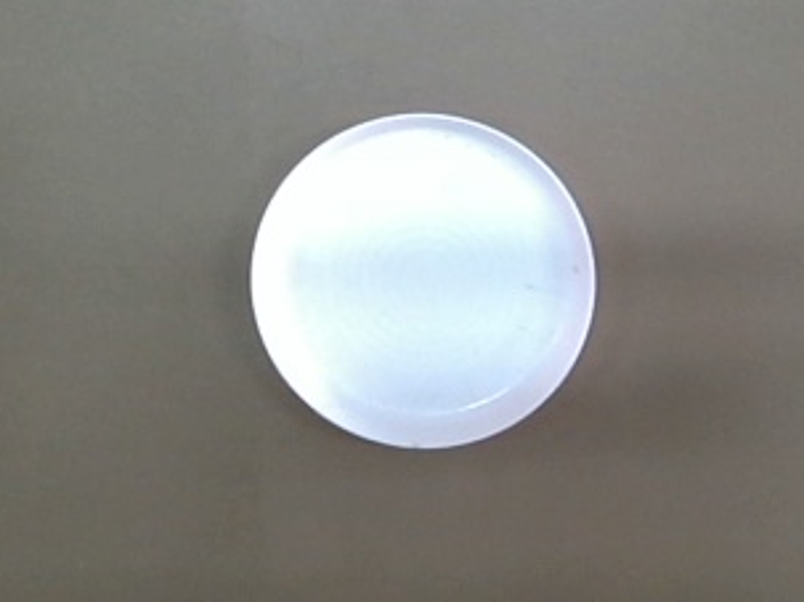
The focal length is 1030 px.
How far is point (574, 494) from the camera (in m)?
0.600
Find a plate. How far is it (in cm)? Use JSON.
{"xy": [423, 274], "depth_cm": 56.9}
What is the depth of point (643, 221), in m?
0.568
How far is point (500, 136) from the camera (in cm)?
54.0
